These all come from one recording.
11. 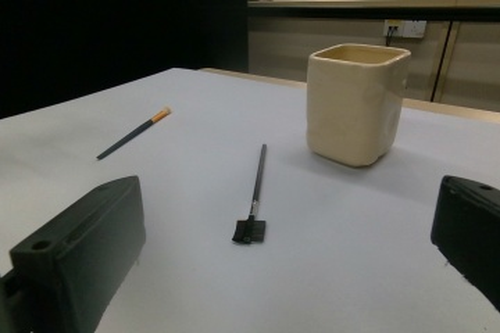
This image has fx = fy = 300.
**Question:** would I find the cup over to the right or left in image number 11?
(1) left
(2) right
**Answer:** (2)

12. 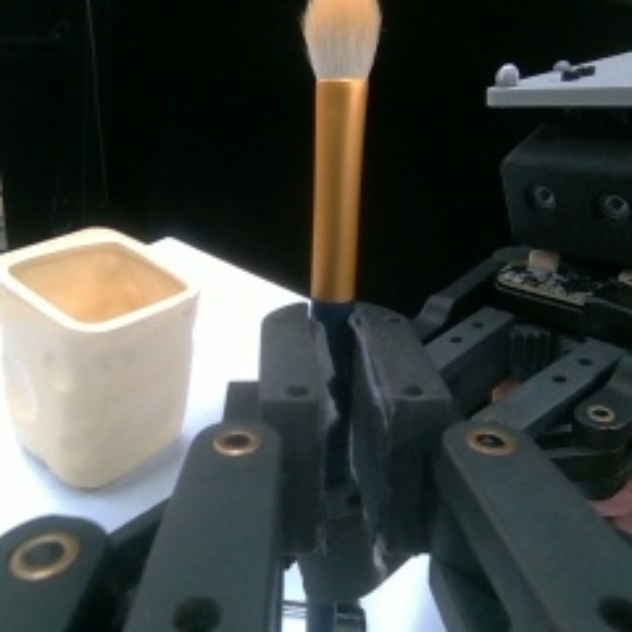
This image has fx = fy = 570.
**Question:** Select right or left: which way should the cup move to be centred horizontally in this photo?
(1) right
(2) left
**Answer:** (1)

